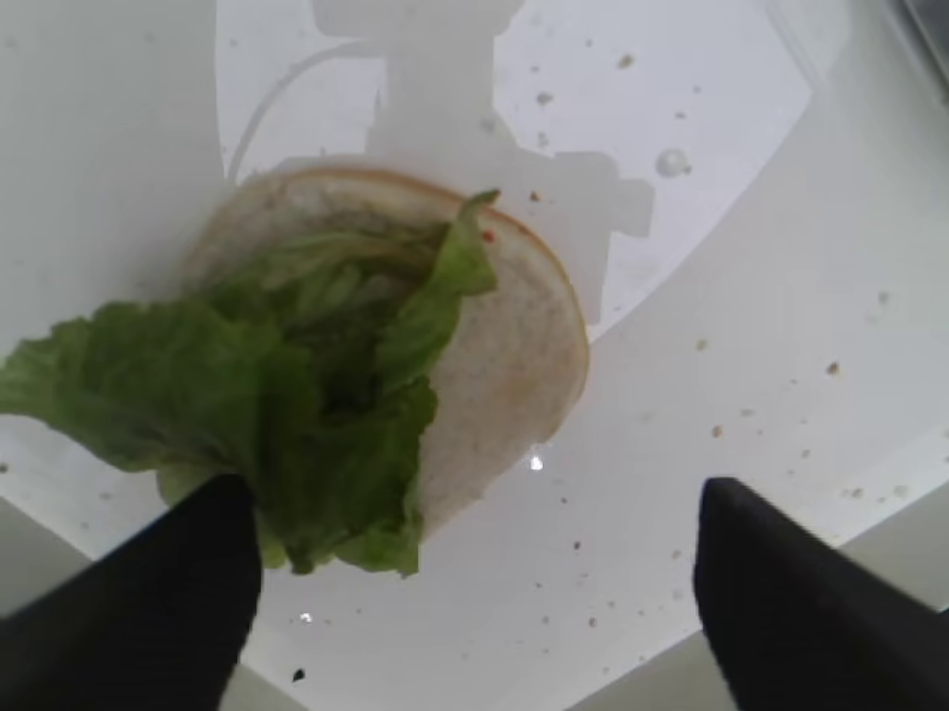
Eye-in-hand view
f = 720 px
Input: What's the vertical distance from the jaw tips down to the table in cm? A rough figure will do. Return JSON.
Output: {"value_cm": 6}
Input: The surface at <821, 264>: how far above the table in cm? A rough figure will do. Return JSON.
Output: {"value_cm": 0}
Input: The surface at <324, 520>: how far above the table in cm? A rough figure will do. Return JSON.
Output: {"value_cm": 5}
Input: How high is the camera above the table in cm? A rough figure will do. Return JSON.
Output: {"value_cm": 15}
